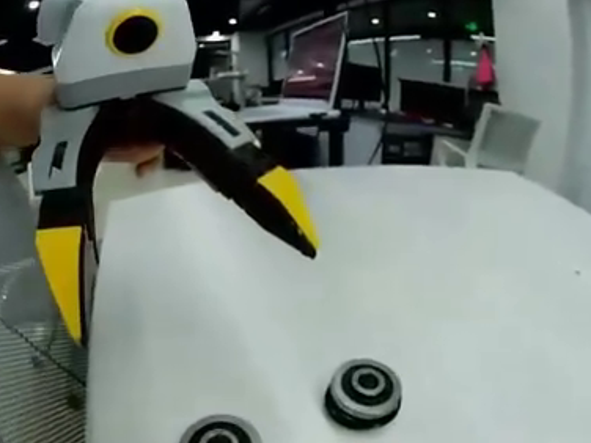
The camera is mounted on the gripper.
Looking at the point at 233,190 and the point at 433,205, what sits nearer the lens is the point at 233,190.
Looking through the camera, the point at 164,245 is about 35 cm away.
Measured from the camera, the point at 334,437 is 15 cm away.
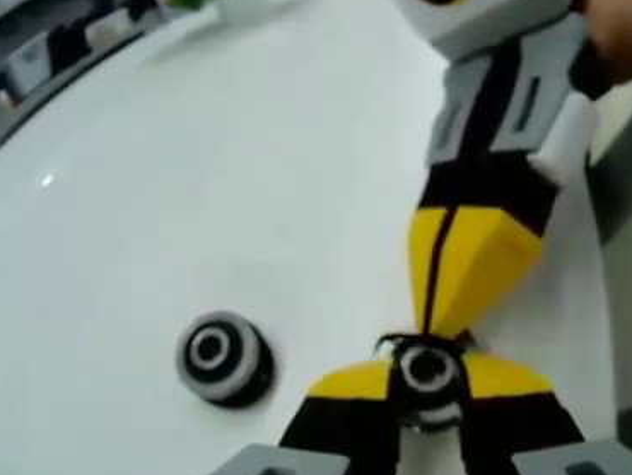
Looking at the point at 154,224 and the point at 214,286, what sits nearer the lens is the point at 214,286.
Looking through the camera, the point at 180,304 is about 20 cm away.
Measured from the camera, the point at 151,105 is 44 cm away.
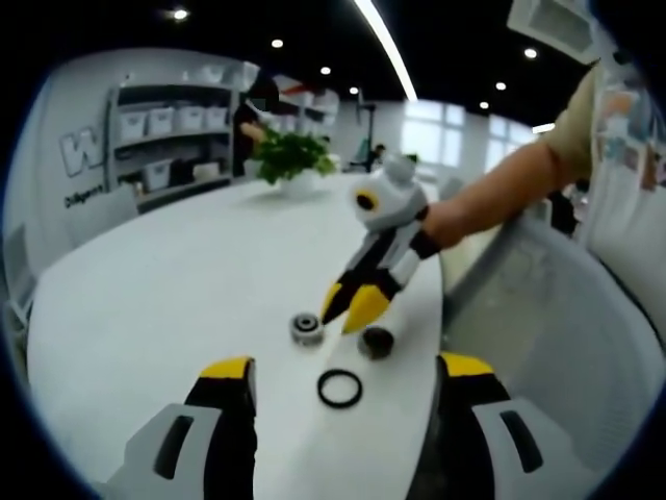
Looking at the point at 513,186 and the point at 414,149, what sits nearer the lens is the point at 513,186.
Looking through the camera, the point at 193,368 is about 19 cm away.
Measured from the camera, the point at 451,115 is 367 cm away.
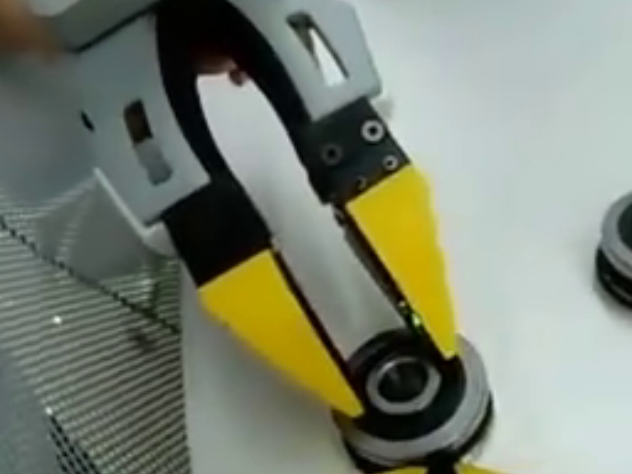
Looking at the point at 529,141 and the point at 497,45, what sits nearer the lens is the point at 529,141.
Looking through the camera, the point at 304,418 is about 15 cm away.
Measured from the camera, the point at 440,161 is 23 cm away.
